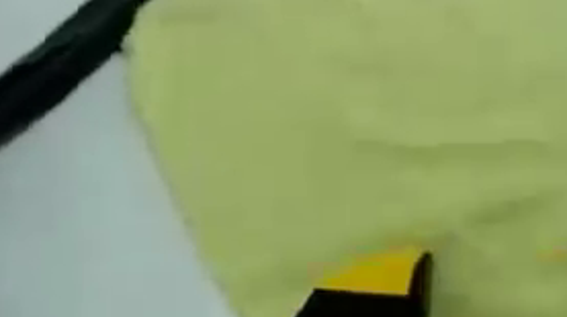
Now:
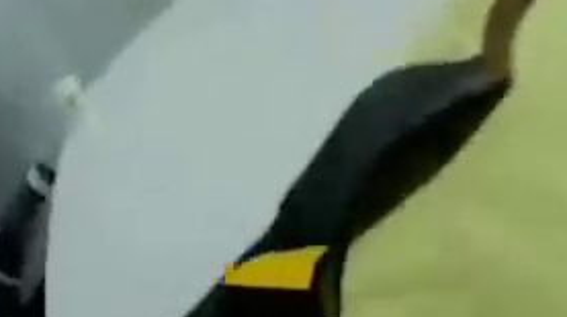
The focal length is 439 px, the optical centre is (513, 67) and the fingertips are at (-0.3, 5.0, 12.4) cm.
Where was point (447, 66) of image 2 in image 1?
out of view
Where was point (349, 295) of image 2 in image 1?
[137, 20]
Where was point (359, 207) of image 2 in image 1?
out of view
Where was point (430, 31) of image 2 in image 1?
out of view
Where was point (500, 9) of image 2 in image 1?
out of view
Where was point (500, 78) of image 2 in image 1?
out of view
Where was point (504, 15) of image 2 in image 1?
out of view
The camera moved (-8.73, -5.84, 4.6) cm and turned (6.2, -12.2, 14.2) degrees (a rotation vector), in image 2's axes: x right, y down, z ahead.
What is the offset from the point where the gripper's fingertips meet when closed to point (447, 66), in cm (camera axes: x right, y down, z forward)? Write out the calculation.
Same point in image 1: out of view, so can't triangulate
Estimated depth ≈ 24.9 cm
Right of the camera = (x - centre x) × depth / focal length = (447 - 513) × 24.9 / 439 = -3.7 cm
Down from the camera = (y - centre y) × depth / focal length = (66 - 67) × 24.9 / 439 = -0.1 cm
From the fingertips = (right, down, depth) - fingertips = (-3.7, -0.1, 24.9) - (-0.3, 5.0, 12.4) = (-3.4, -5.1, 12.5) cm
Would closing now pinch that exact spot? no
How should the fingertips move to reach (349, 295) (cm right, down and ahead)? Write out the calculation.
Same point in image 1: (137, 20)
Lens distortion: too large to triangulate
Estimated depth ≈ 16.8 cm
Right of the camera ≈ -7.4 cm
Down from the camera ≈ 10.3 cm
From the fingertips = (right, down, depth) - fingertips = (-7.4, 10.3, 16.8) - (-0.3, 5.0, 12.4) = (-7.1, 5.3, 4.4) cm
Would closing now pinch that exact spot? no
